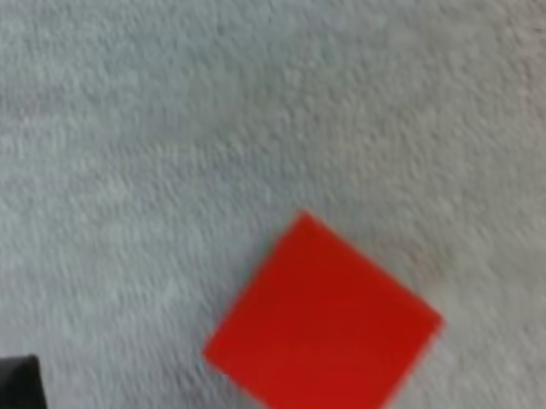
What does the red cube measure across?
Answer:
roughly 4.0 centimeters
